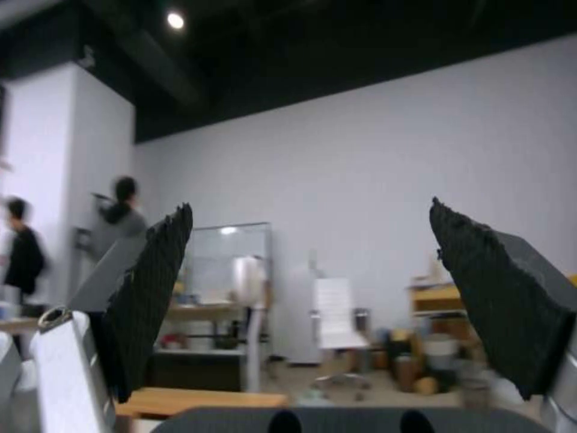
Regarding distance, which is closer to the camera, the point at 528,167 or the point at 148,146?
the point at 528,167

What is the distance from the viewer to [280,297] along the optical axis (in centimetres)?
446.6

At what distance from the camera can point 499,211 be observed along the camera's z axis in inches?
149.85

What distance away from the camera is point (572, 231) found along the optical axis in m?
3.553

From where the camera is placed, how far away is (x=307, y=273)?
14.446 ft

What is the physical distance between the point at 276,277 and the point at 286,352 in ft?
2.773

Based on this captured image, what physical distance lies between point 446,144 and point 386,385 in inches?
104.40

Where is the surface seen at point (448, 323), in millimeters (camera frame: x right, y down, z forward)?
(1899, 936, 3442)

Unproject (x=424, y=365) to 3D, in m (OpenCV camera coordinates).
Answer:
(1.411, 1.152, 3.024)

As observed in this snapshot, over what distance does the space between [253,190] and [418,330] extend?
289.6 centimetres

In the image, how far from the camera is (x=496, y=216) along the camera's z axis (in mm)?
3809

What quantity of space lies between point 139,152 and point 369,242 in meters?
4.547

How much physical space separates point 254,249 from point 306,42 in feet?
9.216

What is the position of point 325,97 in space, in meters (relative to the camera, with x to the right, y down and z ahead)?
(0.603, -1.483, 4.779)

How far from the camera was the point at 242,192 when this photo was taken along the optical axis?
4.937 meters

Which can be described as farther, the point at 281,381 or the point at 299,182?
the point at 299,182

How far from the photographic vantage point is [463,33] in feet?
14.056

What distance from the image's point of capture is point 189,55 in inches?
194.19

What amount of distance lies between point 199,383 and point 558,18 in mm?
5506

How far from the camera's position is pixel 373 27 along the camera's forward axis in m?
4.706
